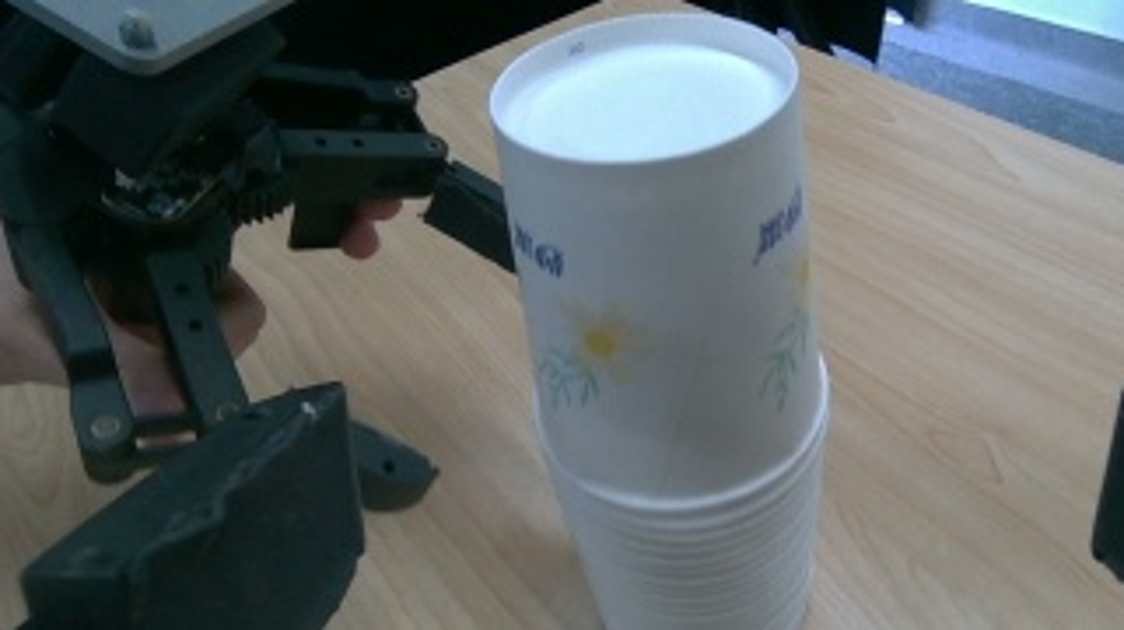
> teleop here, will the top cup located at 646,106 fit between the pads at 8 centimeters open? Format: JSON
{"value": true}
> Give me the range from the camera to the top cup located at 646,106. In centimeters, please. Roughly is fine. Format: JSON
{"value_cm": 13}
